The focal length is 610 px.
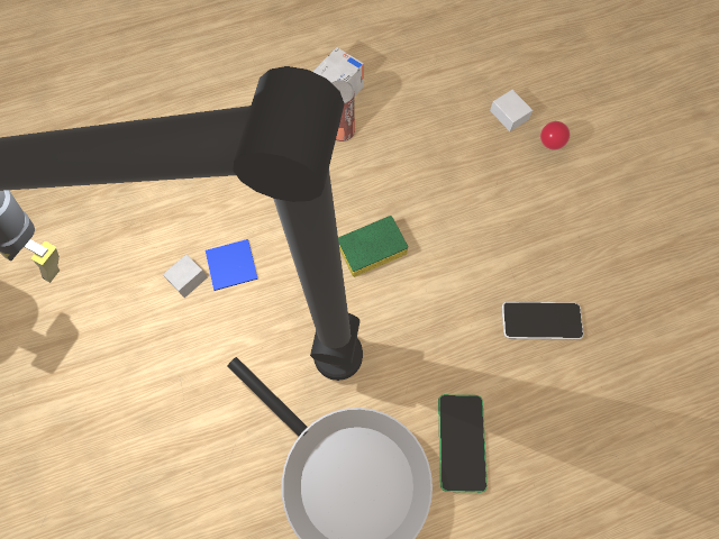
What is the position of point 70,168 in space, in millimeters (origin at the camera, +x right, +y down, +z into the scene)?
(-248, -86, 522)

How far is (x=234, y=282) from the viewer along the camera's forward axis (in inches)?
44.73

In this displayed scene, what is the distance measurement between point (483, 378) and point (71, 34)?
1.154m

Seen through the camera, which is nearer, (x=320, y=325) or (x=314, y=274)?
(x=314, y=274)

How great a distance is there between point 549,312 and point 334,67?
63.8 cm

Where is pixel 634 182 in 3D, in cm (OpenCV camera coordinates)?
(54.7, -17.3, 121.6)

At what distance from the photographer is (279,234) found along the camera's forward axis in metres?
1.178

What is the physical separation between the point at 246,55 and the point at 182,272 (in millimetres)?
530

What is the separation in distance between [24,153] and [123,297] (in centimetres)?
62.6

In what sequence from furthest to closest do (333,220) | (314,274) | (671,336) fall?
(671,336), (314,274), (333,220)

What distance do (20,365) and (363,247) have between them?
64.7 cm

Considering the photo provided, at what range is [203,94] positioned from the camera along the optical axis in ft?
4.253

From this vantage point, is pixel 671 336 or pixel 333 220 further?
pixel 671 336

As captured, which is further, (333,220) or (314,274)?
(314,274)

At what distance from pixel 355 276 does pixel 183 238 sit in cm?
34.1

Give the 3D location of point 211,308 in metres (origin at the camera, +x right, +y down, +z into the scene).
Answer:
(-0.272, 0.071, 1.124)

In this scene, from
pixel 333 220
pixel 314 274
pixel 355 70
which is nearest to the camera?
pixel 333 220

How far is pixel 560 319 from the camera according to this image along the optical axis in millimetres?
1105

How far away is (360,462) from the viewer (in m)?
1.020

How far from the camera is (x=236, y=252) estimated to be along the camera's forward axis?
1.158m

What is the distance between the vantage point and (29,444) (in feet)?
3.402

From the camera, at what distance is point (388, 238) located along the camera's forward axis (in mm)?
1135

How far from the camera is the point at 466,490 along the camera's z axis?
39.36 inches
